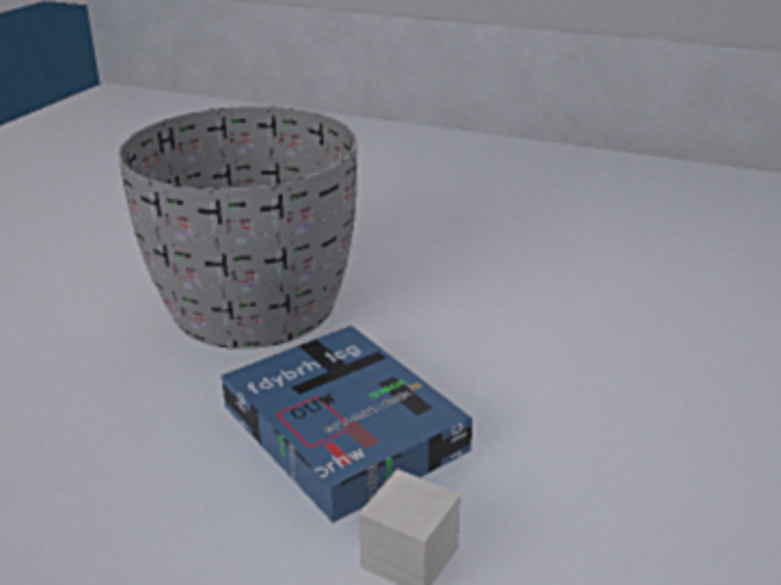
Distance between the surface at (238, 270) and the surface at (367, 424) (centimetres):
18.9 cm
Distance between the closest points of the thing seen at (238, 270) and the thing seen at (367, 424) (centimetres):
4.3 cm
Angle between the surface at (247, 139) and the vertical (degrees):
2 degrees
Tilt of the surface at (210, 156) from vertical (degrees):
4 degrees
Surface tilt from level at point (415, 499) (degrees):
0 degrees
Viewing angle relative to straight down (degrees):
60 degrees
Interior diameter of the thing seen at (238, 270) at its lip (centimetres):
21.6 cm
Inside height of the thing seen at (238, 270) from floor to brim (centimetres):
16.9 cm
